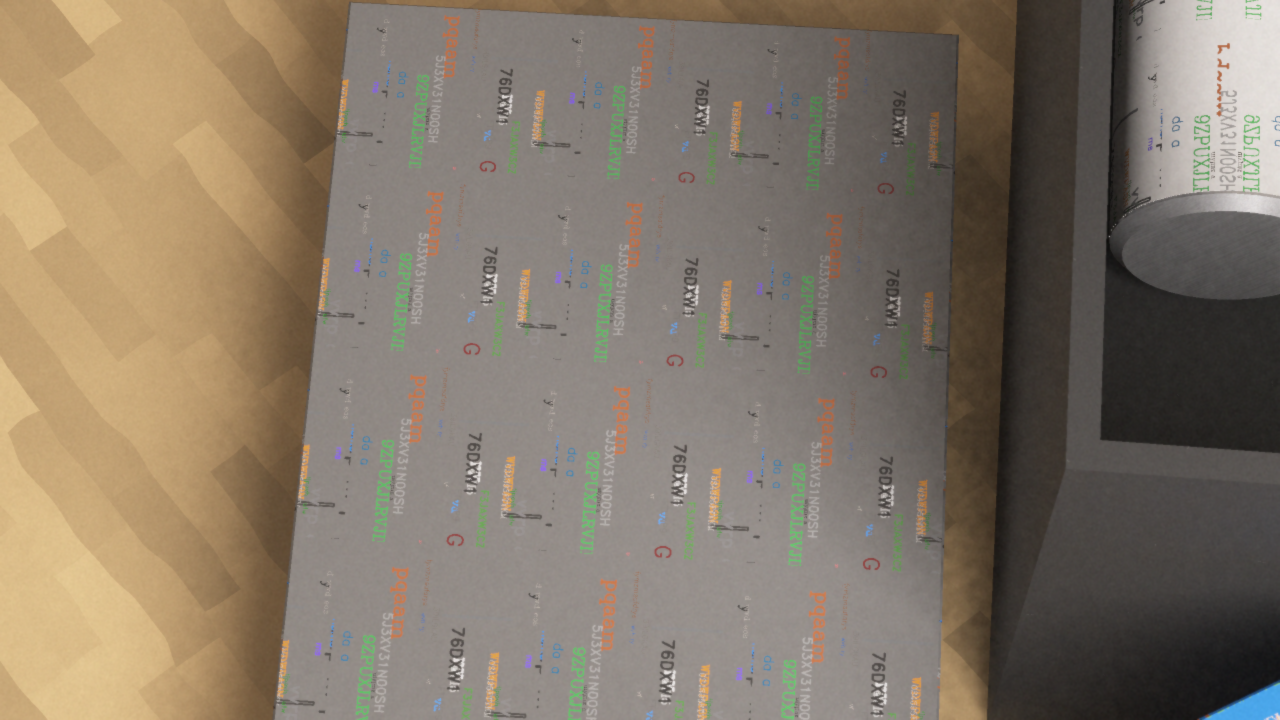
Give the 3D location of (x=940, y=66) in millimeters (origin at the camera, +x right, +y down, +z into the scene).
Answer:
(96, -93, 1115)

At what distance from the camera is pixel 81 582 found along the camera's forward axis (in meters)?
1.106

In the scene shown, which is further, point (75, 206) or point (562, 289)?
point (75, 206)

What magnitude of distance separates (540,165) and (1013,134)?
0.166 m

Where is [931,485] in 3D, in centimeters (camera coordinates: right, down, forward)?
(8.8, 3.8, 105.9)

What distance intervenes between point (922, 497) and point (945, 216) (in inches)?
3.71

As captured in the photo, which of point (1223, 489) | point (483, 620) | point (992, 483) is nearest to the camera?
point (1223, 489)

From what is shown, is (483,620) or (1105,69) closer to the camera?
(1105,69)

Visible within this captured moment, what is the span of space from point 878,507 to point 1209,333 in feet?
0.487

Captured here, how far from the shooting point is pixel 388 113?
3.635 feet

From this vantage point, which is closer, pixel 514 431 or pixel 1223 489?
pixel 1223 489

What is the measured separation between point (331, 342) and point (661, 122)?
12.7 centimetres

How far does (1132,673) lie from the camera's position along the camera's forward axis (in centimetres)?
103.0

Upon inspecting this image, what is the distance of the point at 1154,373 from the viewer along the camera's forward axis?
3.710 feet

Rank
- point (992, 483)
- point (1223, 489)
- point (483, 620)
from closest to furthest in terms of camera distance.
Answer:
point (1223, 489) → point (483, 620) → point (992, 483)

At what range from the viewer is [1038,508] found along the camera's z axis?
0.957m

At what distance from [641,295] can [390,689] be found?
0.147 m

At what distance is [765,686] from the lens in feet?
3.392

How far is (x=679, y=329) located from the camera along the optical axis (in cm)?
107.9

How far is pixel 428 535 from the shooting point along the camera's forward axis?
1.052 metres

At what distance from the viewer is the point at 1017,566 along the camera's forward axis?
1.014 metres

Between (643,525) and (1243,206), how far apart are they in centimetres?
20.9

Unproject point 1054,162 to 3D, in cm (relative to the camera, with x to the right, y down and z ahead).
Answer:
(11.7, -5.6, 98.8)
